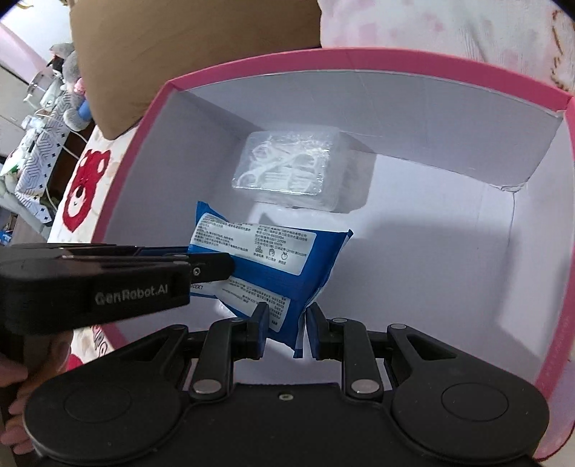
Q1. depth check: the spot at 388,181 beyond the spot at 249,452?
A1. Yes.

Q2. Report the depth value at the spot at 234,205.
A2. Estimated at 25.7 cm.

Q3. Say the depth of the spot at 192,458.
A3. The depth is 3.5 cm.

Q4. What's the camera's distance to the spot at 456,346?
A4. Depth: 14.2 cm.

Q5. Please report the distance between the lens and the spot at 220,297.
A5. It's 16.6 cm away.

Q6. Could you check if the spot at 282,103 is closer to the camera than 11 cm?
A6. No.

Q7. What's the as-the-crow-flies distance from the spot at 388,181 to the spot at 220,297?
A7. About 14.7 cm apart.

